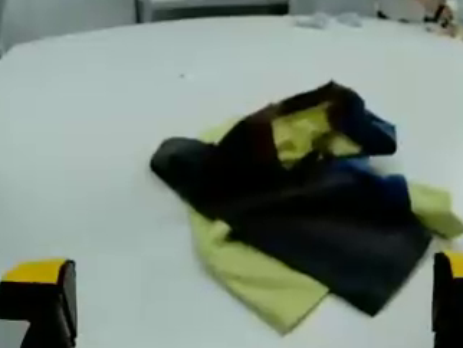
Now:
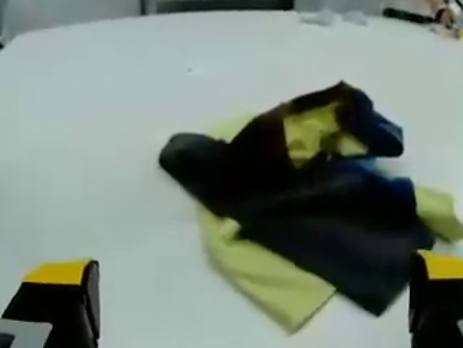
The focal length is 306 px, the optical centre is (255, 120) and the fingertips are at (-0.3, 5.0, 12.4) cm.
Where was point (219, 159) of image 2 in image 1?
[206, 161]
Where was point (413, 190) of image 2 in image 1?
[407, 188]
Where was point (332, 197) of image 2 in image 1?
[324, 197]
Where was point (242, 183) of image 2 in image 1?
[230, 185]
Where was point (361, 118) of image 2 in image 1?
[353, 117]
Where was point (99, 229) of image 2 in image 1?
[88, 235]
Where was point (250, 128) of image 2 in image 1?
[237, 130]
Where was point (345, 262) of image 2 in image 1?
[338, 262]
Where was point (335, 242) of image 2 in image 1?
[328, 242]
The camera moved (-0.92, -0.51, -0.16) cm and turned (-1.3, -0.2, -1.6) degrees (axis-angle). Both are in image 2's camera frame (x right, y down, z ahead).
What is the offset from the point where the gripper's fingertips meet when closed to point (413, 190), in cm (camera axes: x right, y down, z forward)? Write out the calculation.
Match in image 1: (407, 188)
Lens distortion: too large to triangulate
Depth by eye ≈ 23.3 cm
Right of the camera ≈ 13.6 cm
Down from the camera ≈ 6.0 cm
Offset = (right, down, depth) − fingertips = (13.6, 6.0, 23.3) − (-0.3, 5.0, 12.4) = (13.9, 1.0, 10.9) cm
Is that point where the fingertips would close? no
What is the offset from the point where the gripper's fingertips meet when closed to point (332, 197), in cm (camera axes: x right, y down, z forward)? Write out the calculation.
Match in image 1: (324, 197)
Lens distortion: small
Corrected for the turn = (324, 197) rotated by (1.3, 0.2, 1.6) degrees = (323, 192)
Shift in x = 323 − 332 = -9 px, too small to triangulate
Depth by eye ≈ 23.9 cm
Right of the camera ≈ 6.3 cm
Down from the camera ≈ 6.3 cm
Offset = (right, down, depth) − fingertips = (6.3, 6.3, 23.9) − (-0.3, 5.0, 12.4) = (6.6, 1.3, 11.5) cm
Is that point where the fingertips would close? no
